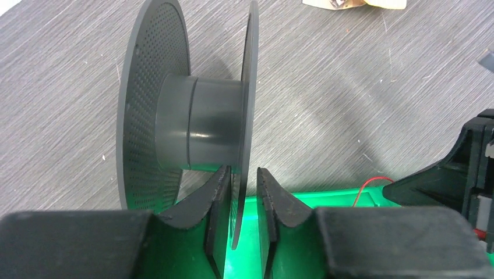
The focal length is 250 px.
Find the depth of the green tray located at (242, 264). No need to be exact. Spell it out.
Three hundred nineteen millimetres.

